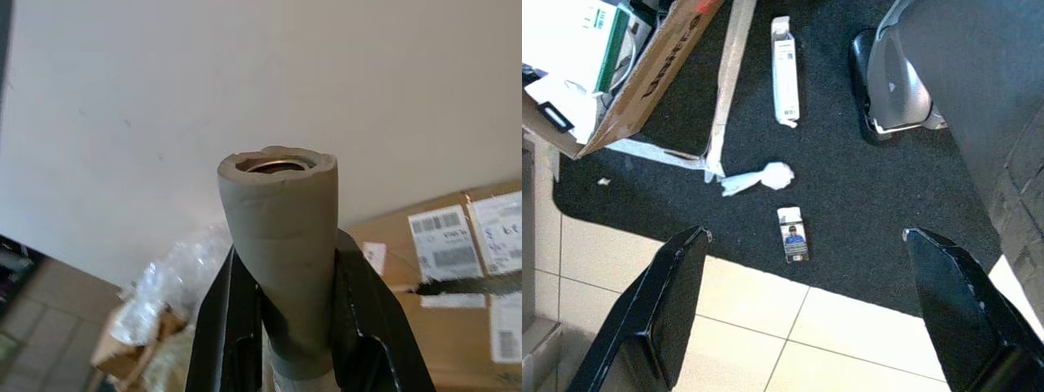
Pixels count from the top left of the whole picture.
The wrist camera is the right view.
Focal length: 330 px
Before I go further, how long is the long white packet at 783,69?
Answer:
17.5 cm
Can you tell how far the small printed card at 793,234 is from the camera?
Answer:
67.0 cm
